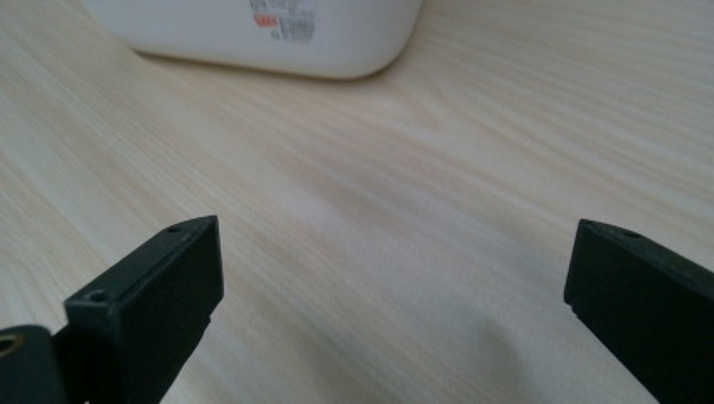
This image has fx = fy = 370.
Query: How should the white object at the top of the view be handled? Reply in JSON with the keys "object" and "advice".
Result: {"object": "white object with rounded corners", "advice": "Get a fuller view of it first, then grip it gently and lift it slowly, keeping it level in case it holds something."}
Query: Is the spot at pixel (440, 54) more distant from the camera than 20 inches?
Result: No.
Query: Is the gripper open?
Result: Yes, its two jaws are spread wide apart.
Query: Which of the small label near (287, 21) or the spot at pixel (142, 106) is the shorter distance from the camera?
Result: The small label near (287, 21).
Query: Quick one: depth of the spot at pixel (546, 103)? (in inches)
Result: 6.7 inches.
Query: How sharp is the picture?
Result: Soft and somewhat blurry
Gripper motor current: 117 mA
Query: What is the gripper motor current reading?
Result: 117 mA
